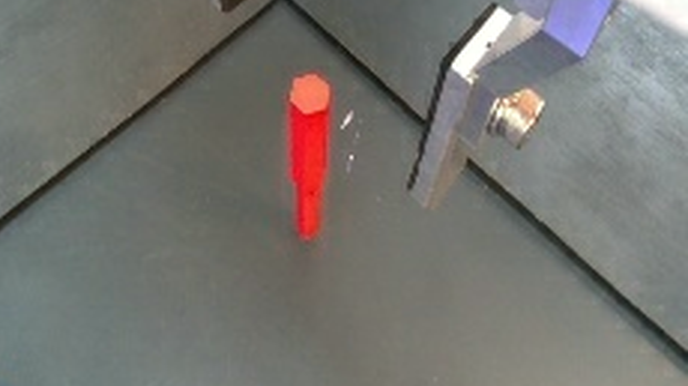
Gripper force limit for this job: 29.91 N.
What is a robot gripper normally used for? A robot gripper is normally used for grasping and holding objects.
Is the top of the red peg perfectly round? No, the top of the red peg has flat sides and corners, like a hexagon.
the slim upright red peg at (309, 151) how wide That'd be about 2.2 cm.
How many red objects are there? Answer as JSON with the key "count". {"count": 1}
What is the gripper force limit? The gripper force limit is 29.91 N.
